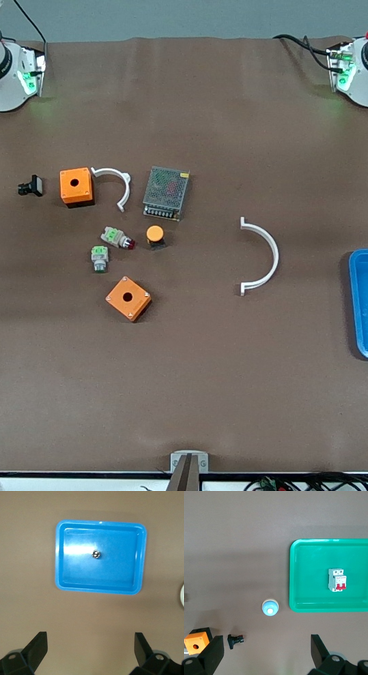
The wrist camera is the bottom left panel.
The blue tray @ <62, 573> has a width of 33.6 centimetres.
